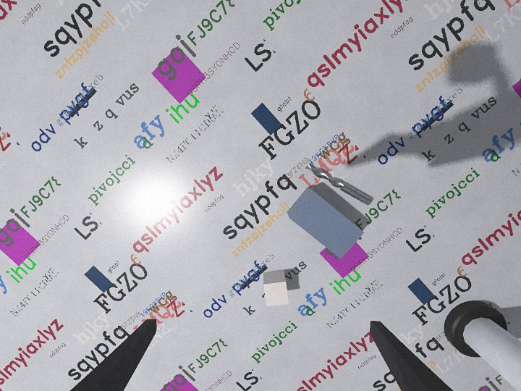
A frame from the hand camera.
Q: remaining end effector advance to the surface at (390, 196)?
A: 11.9 in
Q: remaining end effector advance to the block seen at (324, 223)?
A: 10.3 in
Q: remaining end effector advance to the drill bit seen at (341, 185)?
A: 11.5 in
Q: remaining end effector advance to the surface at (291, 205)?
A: 11.9 in
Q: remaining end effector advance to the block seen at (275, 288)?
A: 10.5 in
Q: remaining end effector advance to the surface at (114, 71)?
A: 11.6 in
